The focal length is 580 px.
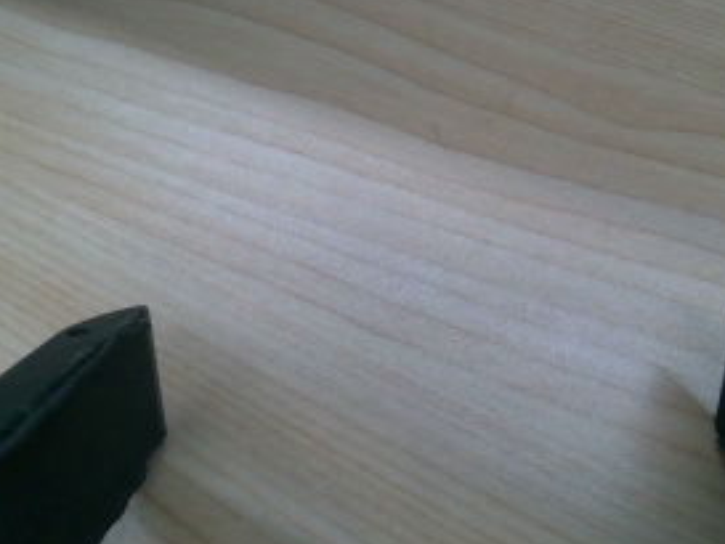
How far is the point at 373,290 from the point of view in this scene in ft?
0.36

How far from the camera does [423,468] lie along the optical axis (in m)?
0.09

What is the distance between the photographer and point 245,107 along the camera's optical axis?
0.13 meters

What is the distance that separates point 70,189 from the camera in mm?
121

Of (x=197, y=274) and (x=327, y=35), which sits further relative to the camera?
(x=327, y=35)

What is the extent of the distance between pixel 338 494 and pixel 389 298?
0.117 ft

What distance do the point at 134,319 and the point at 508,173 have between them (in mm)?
79

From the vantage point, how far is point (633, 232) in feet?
0.37

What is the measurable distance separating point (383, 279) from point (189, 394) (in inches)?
1.57

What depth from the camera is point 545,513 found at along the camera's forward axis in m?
0.09

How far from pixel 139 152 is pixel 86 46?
0.04 meters

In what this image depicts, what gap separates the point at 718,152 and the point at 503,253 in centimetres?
5.5

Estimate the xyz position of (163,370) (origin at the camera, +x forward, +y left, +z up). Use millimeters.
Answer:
(102, 35, -17)

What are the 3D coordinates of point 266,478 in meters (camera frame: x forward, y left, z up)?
(0.093, 0.015, -0.033)

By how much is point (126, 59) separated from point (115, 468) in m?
0.10

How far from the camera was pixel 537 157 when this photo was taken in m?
0.12

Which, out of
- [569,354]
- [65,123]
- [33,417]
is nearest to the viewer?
[33,417]

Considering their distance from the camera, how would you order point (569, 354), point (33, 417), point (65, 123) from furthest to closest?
point (65, 123), point (569, 354), point (33, 417)

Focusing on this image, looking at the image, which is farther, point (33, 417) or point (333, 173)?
point (333, 173)

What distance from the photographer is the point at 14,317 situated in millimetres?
108

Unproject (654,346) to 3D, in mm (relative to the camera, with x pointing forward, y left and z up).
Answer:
(102, -53, -13)

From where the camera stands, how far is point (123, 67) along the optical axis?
5.39 inches
